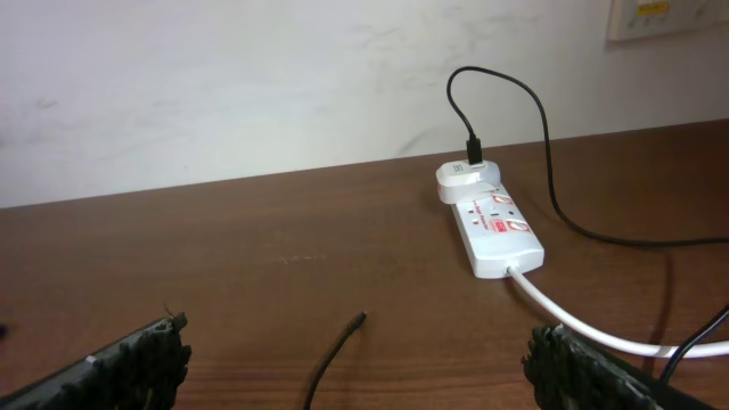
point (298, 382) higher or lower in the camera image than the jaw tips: lower
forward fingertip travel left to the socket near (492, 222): 27.0 cm
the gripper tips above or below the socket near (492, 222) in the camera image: below
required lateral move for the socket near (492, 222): right
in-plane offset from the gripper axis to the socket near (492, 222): right 13.4 cm and down 10.5 cm
